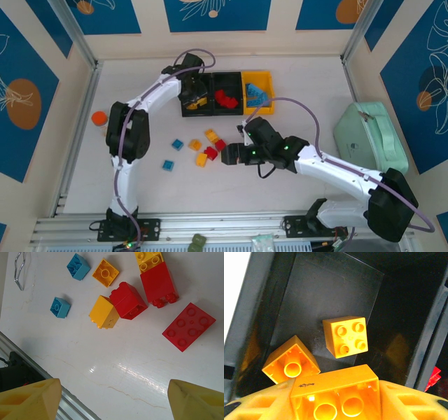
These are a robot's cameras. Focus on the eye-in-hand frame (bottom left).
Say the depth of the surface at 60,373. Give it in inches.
Maybe 12.6 in.

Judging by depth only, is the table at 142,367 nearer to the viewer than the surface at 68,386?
Yes.

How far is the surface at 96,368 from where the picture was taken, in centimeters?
25.9 cm from the camera.

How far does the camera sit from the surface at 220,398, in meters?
0.069 m.

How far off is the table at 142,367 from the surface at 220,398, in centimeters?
I'd say 14.1 cm.

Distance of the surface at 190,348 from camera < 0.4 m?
Yes.

